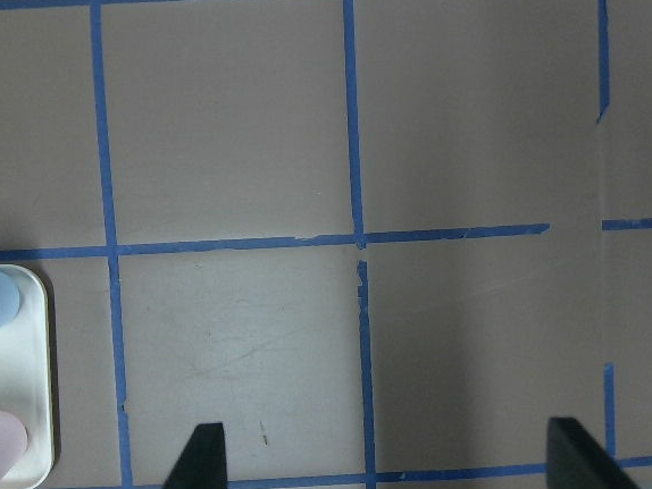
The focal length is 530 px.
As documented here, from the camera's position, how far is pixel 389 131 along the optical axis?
1.662 ft

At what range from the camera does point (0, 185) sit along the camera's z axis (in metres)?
0.52

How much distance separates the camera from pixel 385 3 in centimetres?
50.1

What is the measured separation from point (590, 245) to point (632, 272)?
5.0 cm

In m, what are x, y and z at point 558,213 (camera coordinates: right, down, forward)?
(0.227, -0.030, 0.508)

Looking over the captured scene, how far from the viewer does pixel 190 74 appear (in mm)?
507

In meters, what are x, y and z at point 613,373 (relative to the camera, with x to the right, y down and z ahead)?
(0.286, 0.129, 0.515)

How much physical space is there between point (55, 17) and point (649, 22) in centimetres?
57.0

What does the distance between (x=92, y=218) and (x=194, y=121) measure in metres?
0.14

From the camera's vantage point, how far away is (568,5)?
0.50m

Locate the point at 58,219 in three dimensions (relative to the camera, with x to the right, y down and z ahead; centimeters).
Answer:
(-25.8, -2.4, 51.6)

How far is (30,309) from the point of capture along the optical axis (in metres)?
0.52

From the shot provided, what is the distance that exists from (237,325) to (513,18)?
1.308 feet

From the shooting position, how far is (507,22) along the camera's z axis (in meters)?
0.50

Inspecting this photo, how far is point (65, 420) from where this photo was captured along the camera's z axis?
0.53 metres

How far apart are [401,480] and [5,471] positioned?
0.36m

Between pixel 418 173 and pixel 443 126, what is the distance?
51mm

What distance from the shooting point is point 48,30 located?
50.7 centimetres
